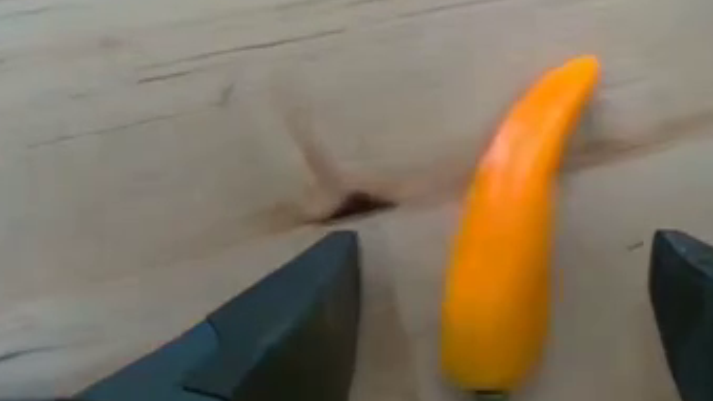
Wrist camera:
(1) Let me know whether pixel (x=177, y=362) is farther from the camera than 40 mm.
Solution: Yes
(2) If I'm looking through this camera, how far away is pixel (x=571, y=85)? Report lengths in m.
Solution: About 0.106 m
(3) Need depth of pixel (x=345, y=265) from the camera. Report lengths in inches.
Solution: About 3.7 in
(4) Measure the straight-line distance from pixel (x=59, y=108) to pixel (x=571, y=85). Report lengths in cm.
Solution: About 8.0 cm
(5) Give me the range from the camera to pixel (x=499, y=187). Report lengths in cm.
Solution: About 10.6 cm
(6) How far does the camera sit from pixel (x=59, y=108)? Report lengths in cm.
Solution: About 11.2 cm
